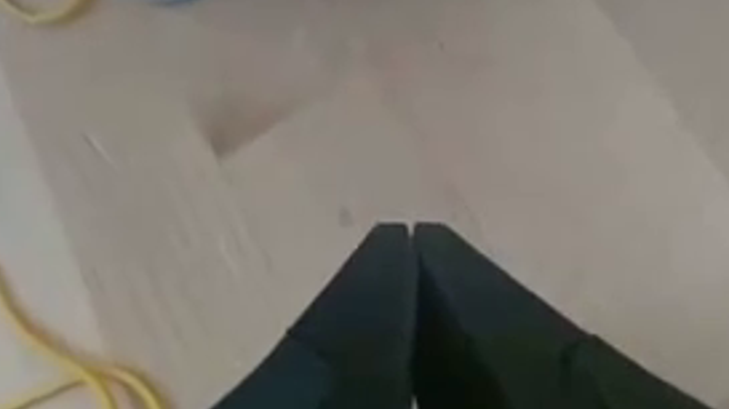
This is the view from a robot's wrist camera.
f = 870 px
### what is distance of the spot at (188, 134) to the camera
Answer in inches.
8.5 inches

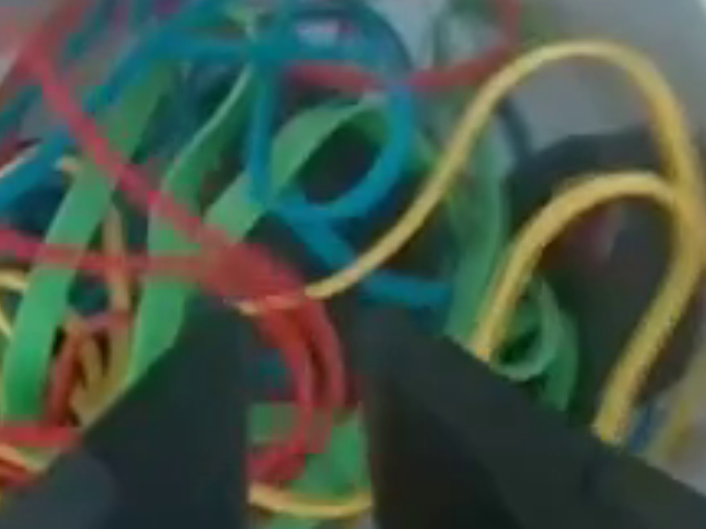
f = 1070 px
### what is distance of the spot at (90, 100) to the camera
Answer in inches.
6.3 inches

